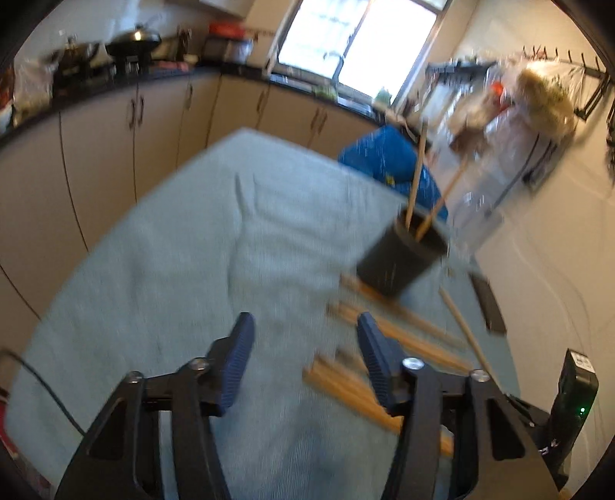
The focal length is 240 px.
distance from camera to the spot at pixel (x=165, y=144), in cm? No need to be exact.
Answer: 101 cm.
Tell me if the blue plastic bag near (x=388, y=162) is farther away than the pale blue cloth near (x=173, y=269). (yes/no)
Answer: Yes.
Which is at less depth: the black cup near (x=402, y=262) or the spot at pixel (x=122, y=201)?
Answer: The black cup near (x=402, y=262).
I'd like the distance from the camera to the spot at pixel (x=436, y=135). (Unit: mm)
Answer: 1204 mm.
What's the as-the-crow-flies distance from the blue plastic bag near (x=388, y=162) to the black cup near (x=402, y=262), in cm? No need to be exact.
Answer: 67 cm.
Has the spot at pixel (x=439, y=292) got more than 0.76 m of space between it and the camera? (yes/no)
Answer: No.
